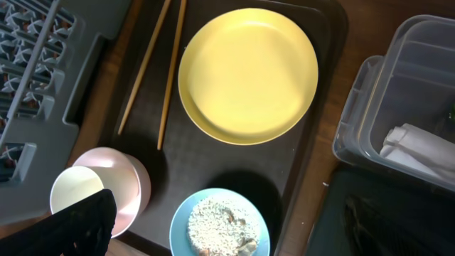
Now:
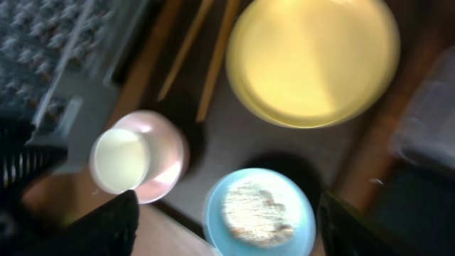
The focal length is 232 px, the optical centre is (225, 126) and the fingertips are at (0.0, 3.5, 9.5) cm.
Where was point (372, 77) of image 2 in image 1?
[307, 90]
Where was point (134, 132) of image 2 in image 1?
[93, 168]
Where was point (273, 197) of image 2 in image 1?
[233, 214]
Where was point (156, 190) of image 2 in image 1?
[121, 223]
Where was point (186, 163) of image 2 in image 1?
[149, 193]
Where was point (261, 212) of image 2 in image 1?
[223, 230]
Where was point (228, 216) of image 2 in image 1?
[193, 239]
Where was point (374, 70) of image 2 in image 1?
[307, 83]
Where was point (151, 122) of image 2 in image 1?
[110, 157]
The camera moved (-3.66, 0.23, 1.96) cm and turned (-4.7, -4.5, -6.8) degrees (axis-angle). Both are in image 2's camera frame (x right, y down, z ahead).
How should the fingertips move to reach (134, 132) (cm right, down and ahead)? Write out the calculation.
Same point in image 1: (93, 168)
Lens distortion: small, but the shift is too small to rely on once the turn is undone
Depth by eye ≈ 26.0 cm
Right of the camera = (x - centre x) · depth / focal length = (134 - 225) · 26.0 / 232 = -10.2 cm
Down from the camera = (y - centre y) · depth / focal length = (132 - 126) · 26.0 / 232 = 0.7 cm
From the fingertips = (right, down, depth) - fingertips = (-10.2, 0.7, 26.0) - (0.0, 3.5, 9.5) = (-10.2, -2.8, 16.5) cm
Would the fingertips close on that exact spot? no
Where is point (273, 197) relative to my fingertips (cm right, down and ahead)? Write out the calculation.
Same point in image 1: (233, 214)
Lens distortion: small
Without the rotation = (233, 214) rotated by (4.7, 4.5, 6.8) degrees = (242, 195)
Parallax in x = 242 - 273 = -31 px
Pixels from centre = 242 - 225 = 17 px
Depth = (focal length · move right - pixels from centre · move ahead) / parallax = (232 · (-3.66) - 17 · 1.96) / (-31) = (-849.12 - 33.32) / (-31) = -882.44 / (-31) = 28.5 cm
Right of the camera = (x - centre x) · depth / focal length = (273 - 225) · 28.5 / 232 = 5.9 cm
Down from the camera = (y - centre y) · depth / focal length = (197 - 126) · 28.5 / 232 = 8.7 cm
From the fingertips = (right, down, depth) - fingertips = (5.9, 8.7, 28.5) - (0.0, 3.5, 9.5) = (5.9, 5.2, 19.0) cm
Would the fingertips close on that exact spot? no
